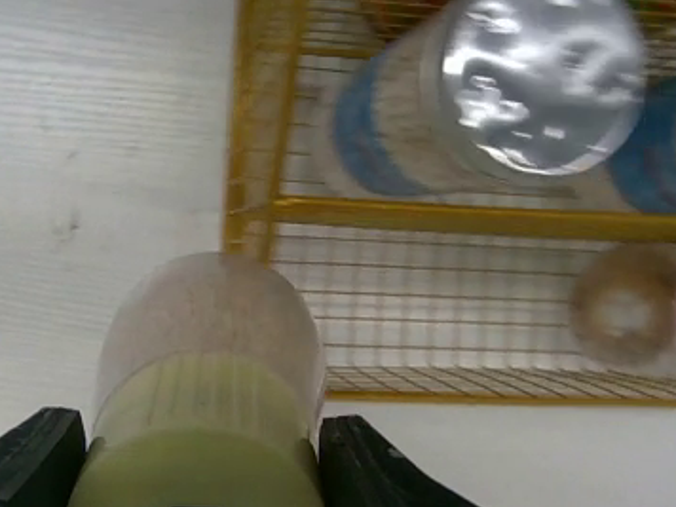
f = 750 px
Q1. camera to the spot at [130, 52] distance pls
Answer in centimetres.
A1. Approximately 36 cm.

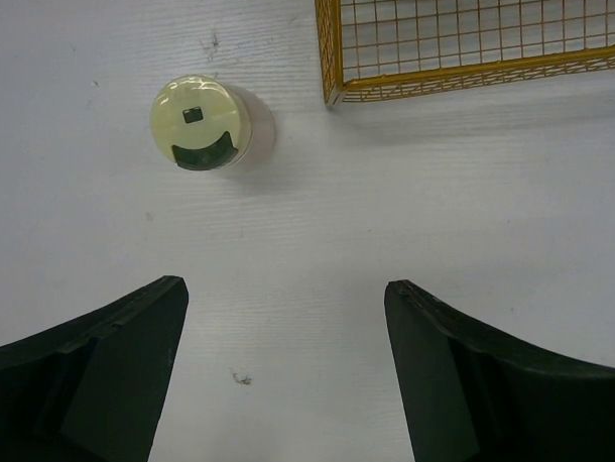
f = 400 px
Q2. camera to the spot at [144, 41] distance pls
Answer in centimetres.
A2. Approximately 29 cm.

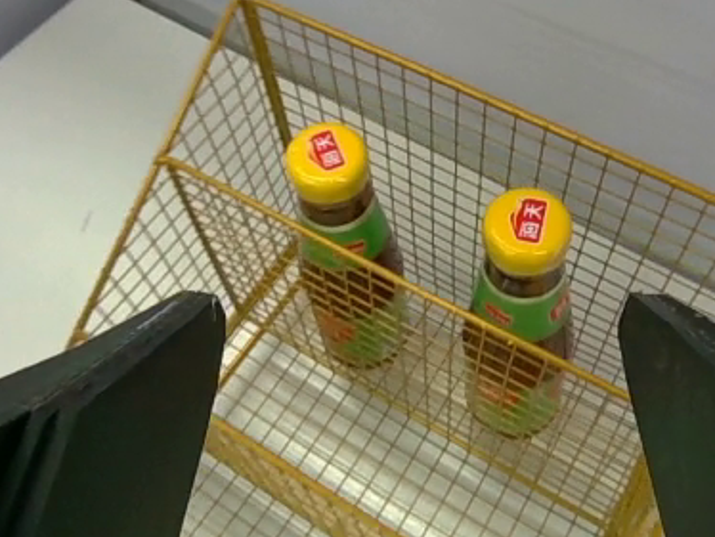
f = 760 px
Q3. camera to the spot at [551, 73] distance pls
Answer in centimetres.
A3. Approximately 48 cm.

